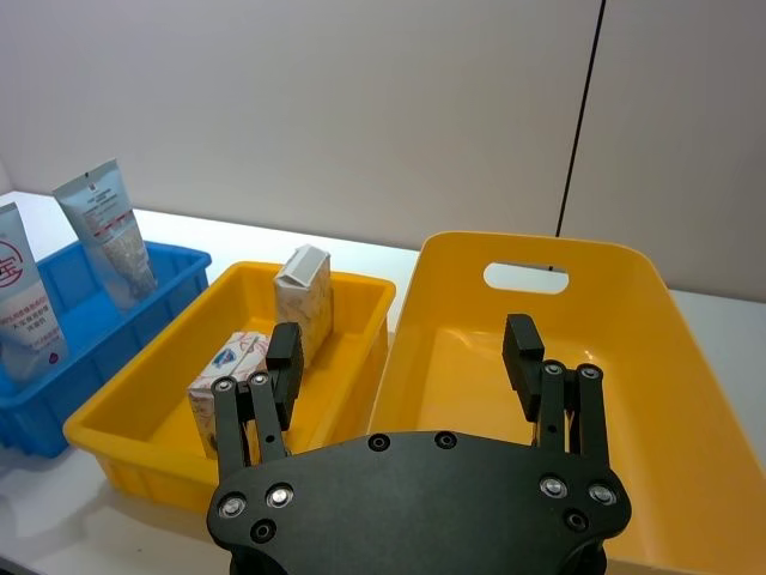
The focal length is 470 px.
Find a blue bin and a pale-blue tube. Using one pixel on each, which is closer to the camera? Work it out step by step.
Blue bin: pixel (166, 268), depth ≈ 53.0 cm
Pale-blue tube: pixel (109, 228), depth ≈ 45.1 cm
Depths: 45.1 < 53.0
Answer: pale-blue tube
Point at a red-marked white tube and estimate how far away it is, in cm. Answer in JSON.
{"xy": [25, 306], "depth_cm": 38.1}
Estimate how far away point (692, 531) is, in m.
0.289
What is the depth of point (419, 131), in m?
0.591
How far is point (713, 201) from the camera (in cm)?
53.0
